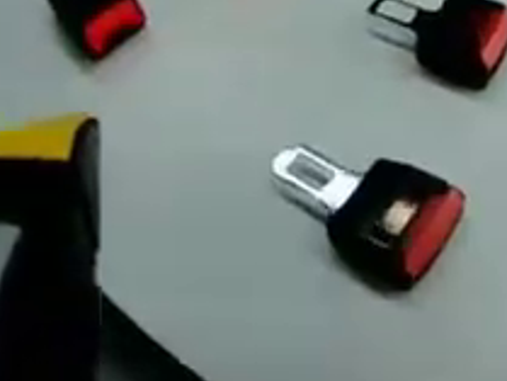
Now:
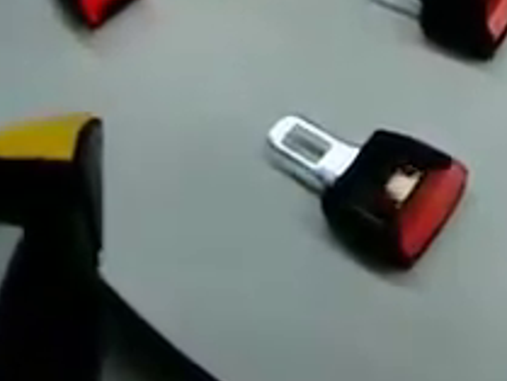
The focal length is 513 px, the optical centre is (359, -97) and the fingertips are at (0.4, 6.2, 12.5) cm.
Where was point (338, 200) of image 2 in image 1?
[342, 226]
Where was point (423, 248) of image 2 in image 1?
[423, 271]
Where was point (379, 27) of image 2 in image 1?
[376, 60]
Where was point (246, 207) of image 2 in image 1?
[251, 235]
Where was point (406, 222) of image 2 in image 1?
[407, 246]
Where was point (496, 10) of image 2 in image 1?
[489, 42]
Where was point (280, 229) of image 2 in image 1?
[284, 255]
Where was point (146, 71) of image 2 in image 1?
[149, 101]
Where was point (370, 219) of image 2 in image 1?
[375, 243]
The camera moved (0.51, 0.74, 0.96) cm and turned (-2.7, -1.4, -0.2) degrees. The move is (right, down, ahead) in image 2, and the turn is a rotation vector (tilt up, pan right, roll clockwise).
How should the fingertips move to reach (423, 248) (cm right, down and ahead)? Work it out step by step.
In image 1: (423, 271)
Lens distortion: too large to triangulate
Depth by eye ≈ 16.5 cm
Right of the camera ≈ 2.5 cm
Down from the camera ≈ 13.4 cm
Offset = (right, down, depth) - fingertips = (2.5, 13.4, 16.5) - (0.4, 6.2, 12.5) = (2.1, 7.2, 4.0) cm
Between the fingers? no
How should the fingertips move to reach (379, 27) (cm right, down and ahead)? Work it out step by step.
In image 1: (376, 60)
Lens distortion: small
With the camera's turn undone = (376, 60) rotated by (2.7, 1.4, 0.2) degrees = (388, 34)
Disparity in x = 388 - 379 = 9 px, too small to triangulate
Depth by eye ≈ 28.8 cm
Right of the camera ≈ 1.2 cm
Down from the camera ≈ 7.1 cm
Offset = (right, down, depth) - fingertips = (1.2, 7.1, 28.8) - (0.4, 6.2, 12.5) = (0.8, 0.9, 16.3) cm
Between the fingers? no
